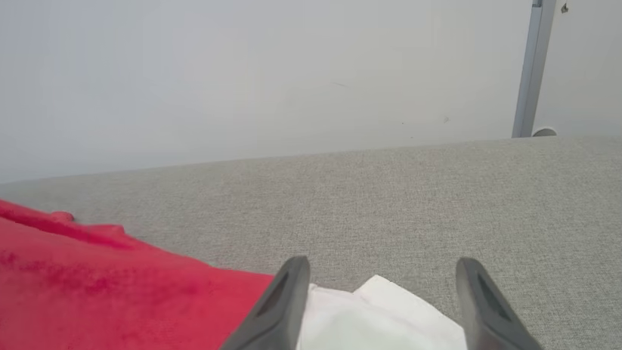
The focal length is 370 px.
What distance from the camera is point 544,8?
0.47 m

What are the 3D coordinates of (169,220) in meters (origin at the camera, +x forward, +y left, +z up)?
(0.327, 0.113, -0.038)

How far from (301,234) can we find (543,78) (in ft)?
1.62

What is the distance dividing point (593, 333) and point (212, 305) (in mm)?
207

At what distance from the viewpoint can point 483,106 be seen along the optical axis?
507 mm

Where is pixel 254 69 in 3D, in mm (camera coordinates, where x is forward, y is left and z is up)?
(522, 71, 137)

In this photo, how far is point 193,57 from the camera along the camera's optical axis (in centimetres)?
52.3

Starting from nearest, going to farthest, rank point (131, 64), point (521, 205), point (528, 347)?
1. point (528, 347)
2. point (521, 205)
3. point (131, 64)

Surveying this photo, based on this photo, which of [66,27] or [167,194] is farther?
[66,27]

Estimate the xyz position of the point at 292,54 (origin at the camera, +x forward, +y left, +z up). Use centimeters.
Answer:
(50.5, 2.1, 15.5)

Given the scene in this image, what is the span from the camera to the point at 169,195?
36.6 cm

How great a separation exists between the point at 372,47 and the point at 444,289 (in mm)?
359

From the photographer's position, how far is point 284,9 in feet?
1.56

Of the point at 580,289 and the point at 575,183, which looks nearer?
the point at 580,289

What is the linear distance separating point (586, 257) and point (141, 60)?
544 millimetres

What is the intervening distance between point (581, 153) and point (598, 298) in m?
0.19

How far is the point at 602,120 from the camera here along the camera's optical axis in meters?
0.56

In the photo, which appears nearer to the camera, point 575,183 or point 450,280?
point 450,280

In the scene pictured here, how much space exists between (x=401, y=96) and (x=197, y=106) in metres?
0.28

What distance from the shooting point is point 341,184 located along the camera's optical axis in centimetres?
33.3

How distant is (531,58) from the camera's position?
499 mm

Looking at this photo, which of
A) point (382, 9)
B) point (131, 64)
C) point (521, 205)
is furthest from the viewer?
point (131, 64)

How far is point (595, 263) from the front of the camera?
20.9cm
